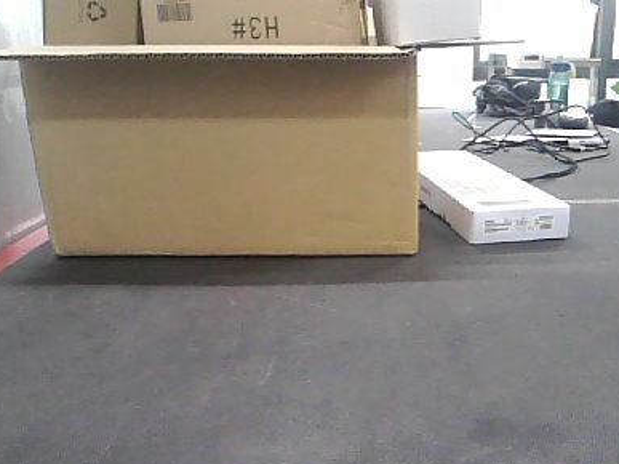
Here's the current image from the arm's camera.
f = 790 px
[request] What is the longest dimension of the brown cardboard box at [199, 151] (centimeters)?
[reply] It's 44.1 centimeters long.
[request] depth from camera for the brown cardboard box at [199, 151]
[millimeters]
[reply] Roughly 922 millimeters from the viewpoint.
